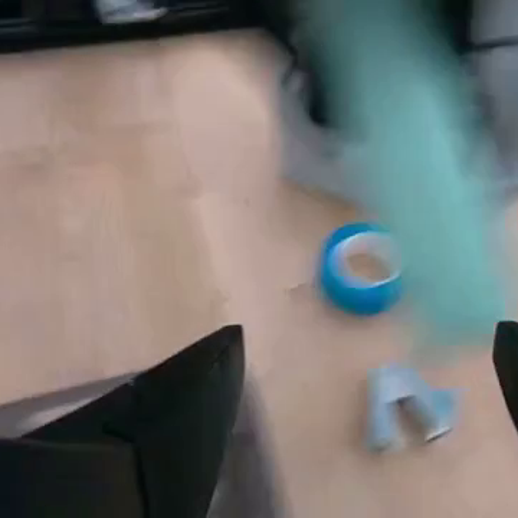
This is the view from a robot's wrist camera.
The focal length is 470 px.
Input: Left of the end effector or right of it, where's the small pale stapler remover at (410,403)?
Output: Right.
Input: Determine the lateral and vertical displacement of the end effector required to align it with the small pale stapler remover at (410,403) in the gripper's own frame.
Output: Right 4.3 centimetres, down 12.4 centimetres.
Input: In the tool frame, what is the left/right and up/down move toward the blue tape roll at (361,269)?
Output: Right 1.7 centimetres, down 7.0 centimetres.
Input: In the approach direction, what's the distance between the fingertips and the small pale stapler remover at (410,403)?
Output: 13.9 centimetres.
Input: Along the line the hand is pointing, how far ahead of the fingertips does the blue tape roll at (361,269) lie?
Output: 22.5 centimetres.
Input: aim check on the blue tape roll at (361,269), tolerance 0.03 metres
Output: No.
